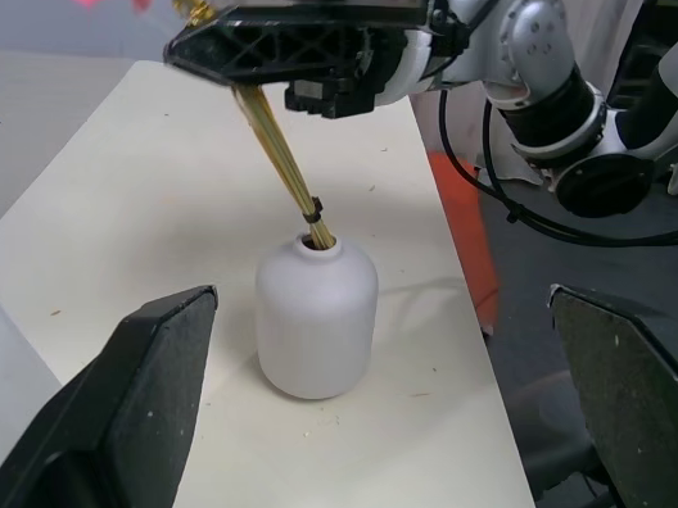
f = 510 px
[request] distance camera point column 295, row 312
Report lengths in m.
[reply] 0.250
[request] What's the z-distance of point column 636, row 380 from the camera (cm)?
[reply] 7.5
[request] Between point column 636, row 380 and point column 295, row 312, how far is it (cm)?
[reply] 18.7
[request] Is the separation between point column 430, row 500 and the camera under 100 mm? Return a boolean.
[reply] False
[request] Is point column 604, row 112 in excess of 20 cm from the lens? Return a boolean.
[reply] True
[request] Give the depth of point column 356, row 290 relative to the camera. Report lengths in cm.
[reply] 26.5
